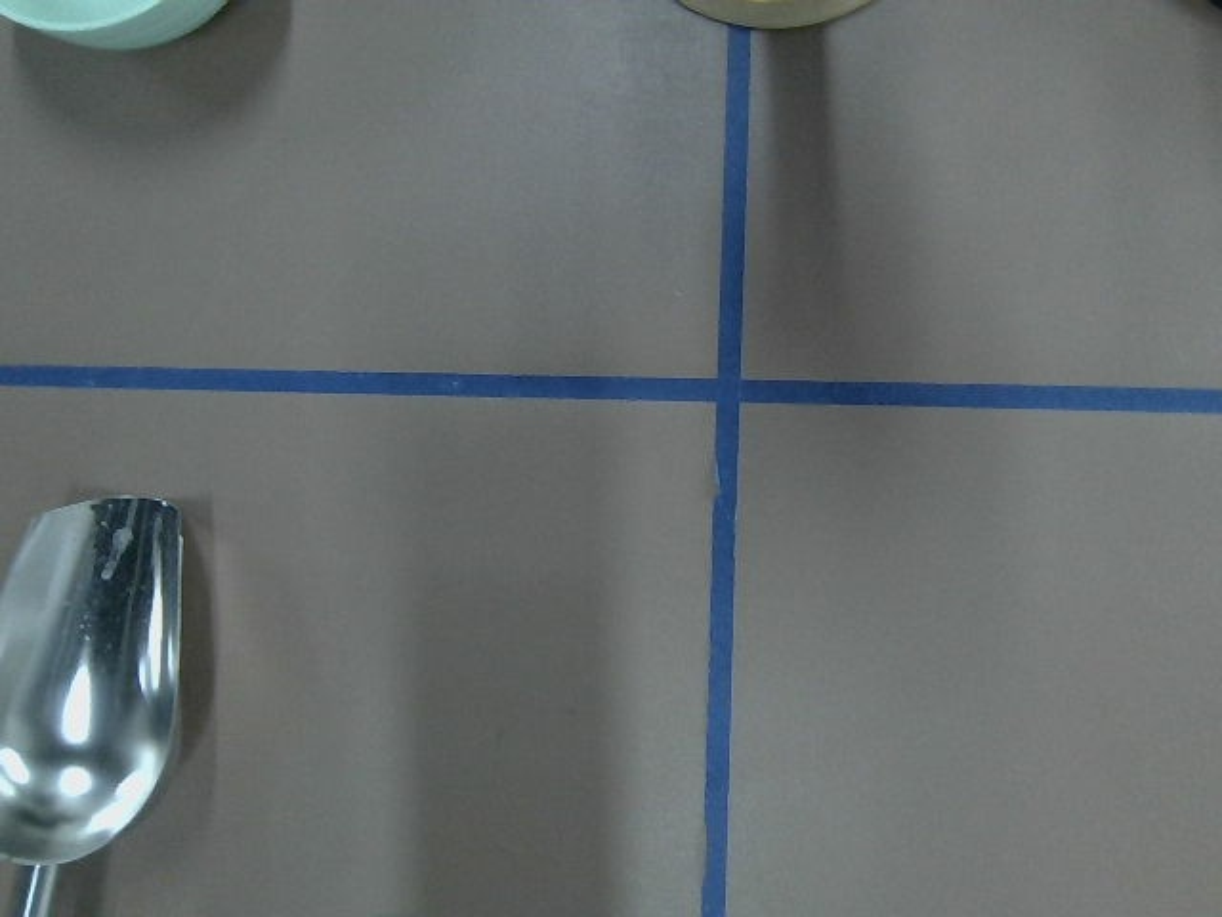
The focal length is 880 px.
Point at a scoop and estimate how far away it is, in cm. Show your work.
Pixel: (90, 612)
Edge pixels: (90, 503), (90, 853)
Size in the image = 853 - 503 = 350 px
Physical size ≈ 14.5 cm
Depth = focal length × physical size / size in the image = 880 × 14.5 / 350 = 36.5 cm
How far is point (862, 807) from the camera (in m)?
0.364
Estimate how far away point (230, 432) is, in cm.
39.5
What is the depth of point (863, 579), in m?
0.367
